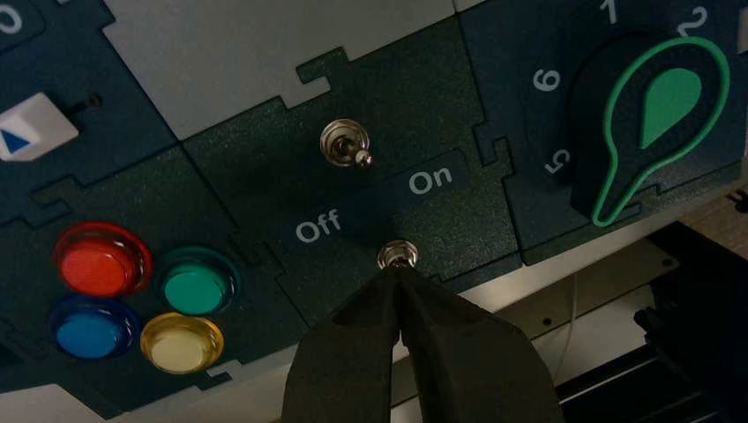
In which direction, leftward or rightward from the camera, would a sideways sweep of the top switch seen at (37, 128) bring it into contact with the teal button seen at (196, 284)? -> Rightward
If a loop walks image rows from top to bottom, which of the teal button seen at (196, 284) or the top switch does it hit last? -> The teal button
The teal button seen at (196, 284) gets reached by a sideways scan starting at the image centre if the scan goes which way, left or right? -> Left
Reading the photo left to right like a line of English text, do you come to the top switch after or before the photo's centre? -> Before
If a scanner read this picture from top to bottom, which of the teal button seen at (196, 284) or the top switch would get scanned first? -> The top switch
